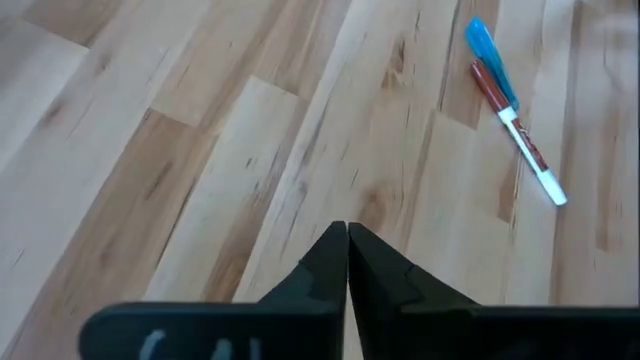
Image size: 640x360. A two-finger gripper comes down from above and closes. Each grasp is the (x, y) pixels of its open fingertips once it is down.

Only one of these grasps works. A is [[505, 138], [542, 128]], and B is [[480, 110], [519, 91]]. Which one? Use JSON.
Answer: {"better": "B", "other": "slips"}

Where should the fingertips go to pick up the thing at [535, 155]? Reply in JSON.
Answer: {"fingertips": [[489, 119], [524, 106]]}

